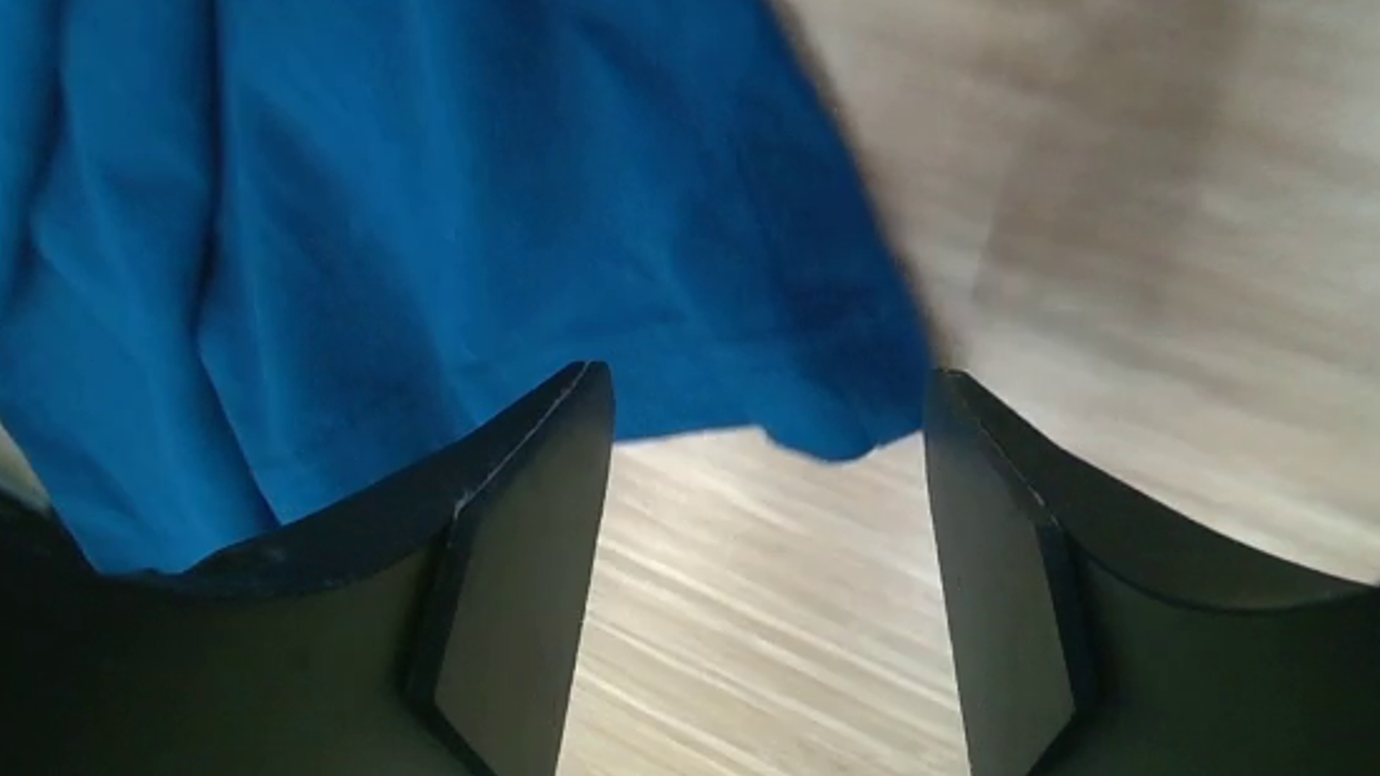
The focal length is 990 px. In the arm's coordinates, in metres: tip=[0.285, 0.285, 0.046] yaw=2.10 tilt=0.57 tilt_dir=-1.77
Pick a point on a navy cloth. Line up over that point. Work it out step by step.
Navy cloth: pixel (400, 104)
Where the gripper would land: (826, 310)
Gap right in the image ~ -0.089 m
Gap up in the image ~ 0.024 m
Image right, in the arm's axes = (cos(yaw), sin(yaw)) = (cos(2.10), sin(2.10)) = (-0.505, 0.863)
Image up, in the arm's axes = (-sin(yaw), cos(yaw)) = (-0.863, -0.505)
Move = gap right * image right + gap up * image up = -0.089 * (-0.505, 0.863) + 0.024 * (-0.863, -0.505) = (0.024, -0.089) m
Target = tip + move = (0.285, 0.285) + (0.024, -0.089) = (0.309, 0.196) m
Length of the move = sqrt(0.024**2 + (-0.089)**2) = 0.092 m
Lined up already (within 0.02 m)? 0.092 >= 0.02, so no
